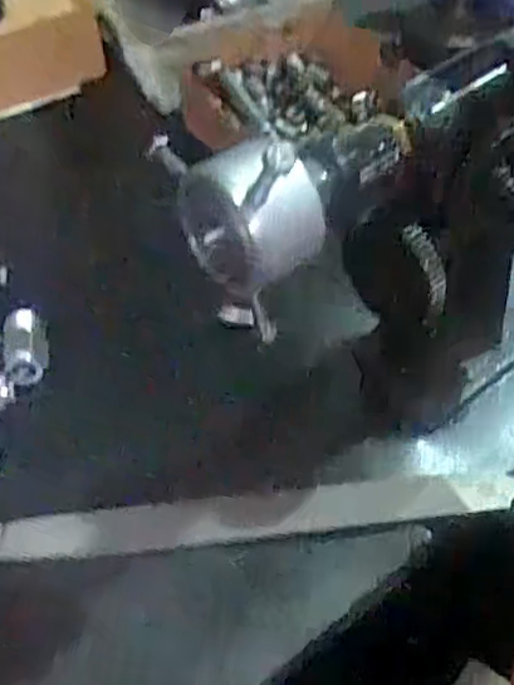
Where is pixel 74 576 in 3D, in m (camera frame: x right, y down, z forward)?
(-0.086, 0.111, 0.363)

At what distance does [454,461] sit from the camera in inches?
15.88

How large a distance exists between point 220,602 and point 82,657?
6.6cm

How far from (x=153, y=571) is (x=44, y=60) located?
0.401 metres

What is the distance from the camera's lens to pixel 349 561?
37.1 centimetres

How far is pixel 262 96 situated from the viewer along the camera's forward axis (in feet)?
1.929

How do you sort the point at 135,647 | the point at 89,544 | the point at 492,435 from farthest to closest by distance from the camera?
1. the point at 492,435
2. the point at 89,544
3. the point at 135,647

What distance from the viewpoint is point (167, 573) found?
36.0cm

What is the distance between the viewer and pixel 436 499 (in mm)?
384

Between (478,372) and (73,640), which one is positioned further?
(478,372)

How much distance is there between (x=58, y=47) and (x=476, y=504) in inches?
17.61

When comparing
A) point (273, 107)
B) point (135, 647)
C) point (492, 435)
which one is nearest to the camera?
point (135, 647)

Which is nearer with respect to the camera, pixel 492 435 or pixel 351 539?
pixel 351 539

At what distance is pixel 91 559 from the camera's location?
369 mm

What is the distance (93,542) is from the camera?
1.225 feet

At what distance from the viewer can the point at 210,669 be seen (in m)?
0.331

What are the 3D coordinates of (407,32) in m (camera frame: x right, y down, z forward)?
(0.132, -0.266, 0.708)

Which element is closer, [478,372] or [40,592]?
[40,592]

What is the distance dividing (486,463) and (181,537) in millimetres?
165

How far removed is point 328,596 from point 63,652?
0.408ft

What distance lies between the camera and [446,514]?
0.379 m

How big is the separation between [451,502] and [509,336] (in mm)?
129

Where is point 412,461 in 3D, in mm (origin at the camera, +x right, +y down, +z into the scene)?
(83, 63, 404)
